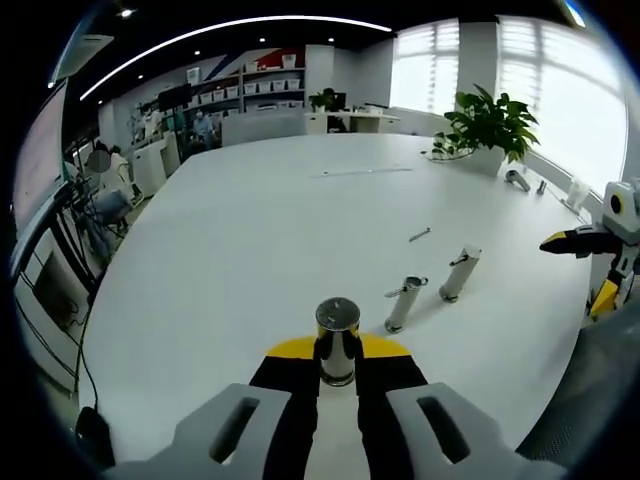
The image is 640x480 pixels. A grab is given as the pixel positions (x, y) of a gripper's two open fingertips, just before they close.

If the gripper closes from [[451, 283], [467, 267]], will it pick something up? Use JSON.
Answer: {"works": false, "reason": "finger_hits_object"}

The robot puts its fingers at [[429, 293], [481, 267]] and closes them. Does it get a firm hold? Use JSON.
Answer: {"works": true}

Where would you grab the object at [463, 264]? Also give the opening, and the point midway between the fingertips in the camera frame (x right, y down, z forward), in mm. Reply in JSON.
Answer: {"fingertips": [[445, 265], [474, 284]], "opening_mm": 39, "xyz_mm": [129, 31, 188]}

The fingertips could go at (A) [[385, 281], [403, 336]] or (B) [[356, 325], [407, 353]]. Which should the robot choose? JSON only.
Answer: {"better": "A", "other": "misses"}

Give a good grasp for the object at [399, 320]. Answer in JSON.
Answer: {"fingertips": [[378, 294], [424, 317]]}

